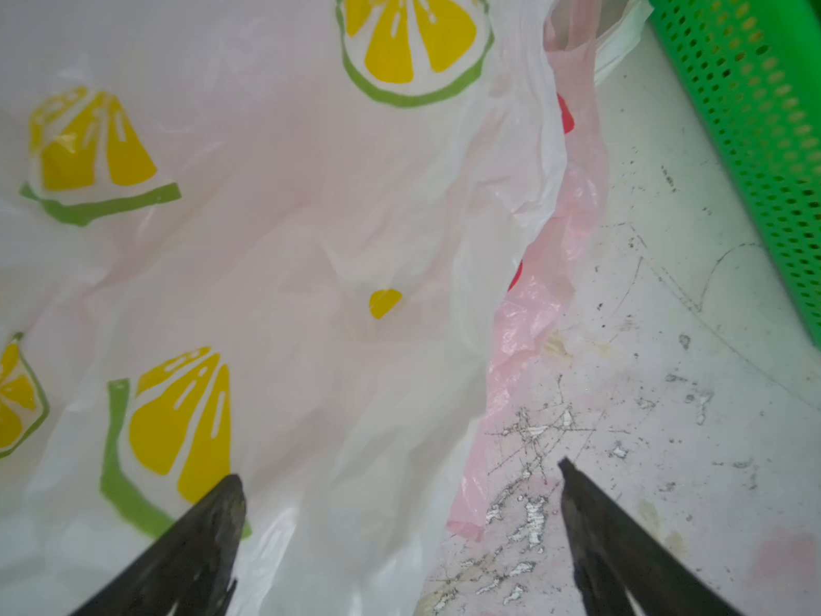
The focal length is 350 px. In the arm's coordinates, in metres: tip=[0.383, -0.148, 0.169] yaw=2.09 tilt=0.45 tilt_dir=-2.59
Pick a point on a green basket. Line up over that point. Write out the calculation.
Green basket: pixel (745, 42)
Going straight down, the gripper lands at: (406, 365)
Error right in the picture ≈ 0.174 m
Error up in the picture ≈ 0.170 m
Picture right, in the arm's axes = (cos(yaw), sin(yaw)) = (cos(2.09), sin(2.09)) = (-0.496, 0.868)
Picture up, in the arm's axes = (-sin(yaw), cos(yaw)) = (-0.868, -0.496)
Move = error right · picture right + error up · picture up = 0.174 · (-0.496, 0.868) + 0.170 · (-0.868, -0.496) = (-0.234, 0.067) m
New position = tip + move = (0.383, -0.148) + (-0.234, 0.067) = (0.149, -0.081) m
Distance to move = √((-0.234)² + 0.067²) = 0.243 m
Lined up before moving (within 0.02 m)? 0.243 ≥ 0.02, so no
